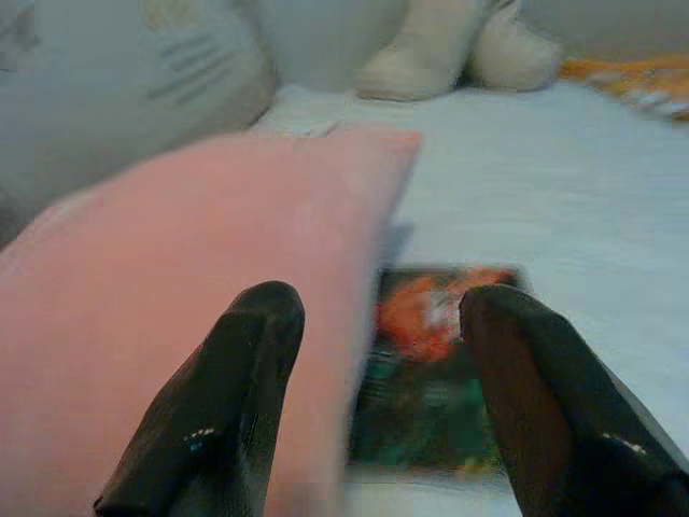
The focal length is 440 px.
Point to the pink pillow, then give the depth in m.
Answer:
(173, 311), 0.180 m

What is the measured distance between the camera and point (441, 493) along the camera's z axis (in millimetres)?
235

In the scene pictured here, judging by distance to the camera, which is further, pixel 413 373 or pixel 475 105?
pixel 475 105

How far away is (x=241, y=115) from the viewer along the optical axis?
2.704ft

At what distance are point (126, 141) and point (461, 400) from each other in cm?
44.3

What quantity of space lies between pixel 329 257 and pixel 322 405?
0.086 meters

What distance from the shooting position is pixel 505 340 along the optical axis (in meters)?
0.081

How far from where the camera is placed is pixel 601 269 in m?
0.396

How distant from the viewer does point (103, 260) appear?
0.208 metres

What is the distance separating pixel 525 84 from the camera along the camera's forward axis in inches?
38.89

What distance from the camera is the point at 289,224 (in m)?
0.240

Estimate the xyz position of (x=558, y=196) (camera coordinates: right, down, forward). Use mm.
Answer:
(258, -77, 534)

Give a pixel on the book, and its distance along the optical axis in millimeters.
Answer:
(437, 365), 298 millimeters

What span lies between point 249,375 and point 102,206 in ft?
0.769

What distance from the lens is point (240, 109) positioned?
2.706ft

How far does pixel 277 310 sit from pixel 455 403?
0.220m

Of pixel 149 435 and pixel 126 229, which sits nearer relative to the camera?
pixel 149 435

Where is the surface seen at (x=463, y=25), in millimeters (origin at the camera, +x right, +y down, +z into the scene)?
(253, -515, 954)

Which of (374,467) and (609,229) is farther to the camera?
(609,229)
